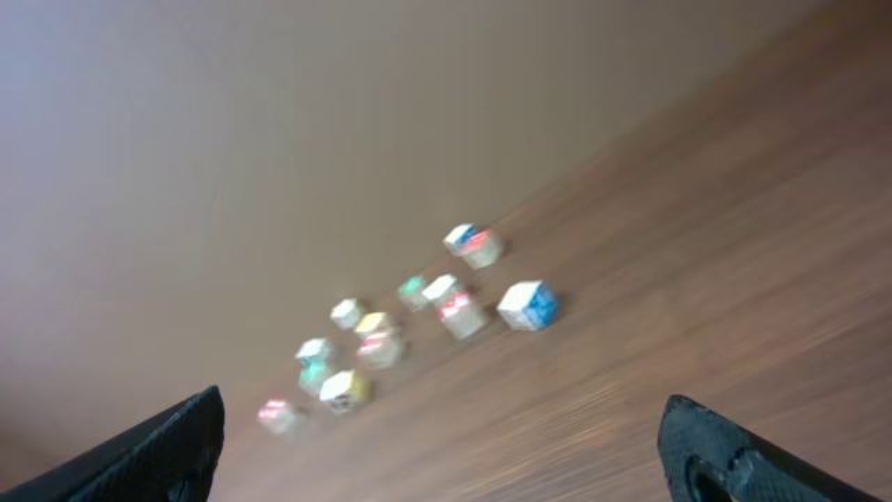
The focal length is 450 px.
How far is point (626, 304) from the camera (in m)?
0.351
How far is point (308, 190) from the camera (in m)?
0.613
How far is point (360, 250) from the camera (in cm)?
65.6
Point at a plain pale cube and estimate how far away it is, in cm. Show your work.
Pixel: (344, 389)
Edges: (329, 407), (360, 376)
Apparent size = sqrt((360 - 329)^2 + (407 - 376)^2) = 44 px
Actual size ≈ 4.6 cm
Depth = focal length * actual size / apparent size = 450 * 4.6 / 44 = 47.0 cm
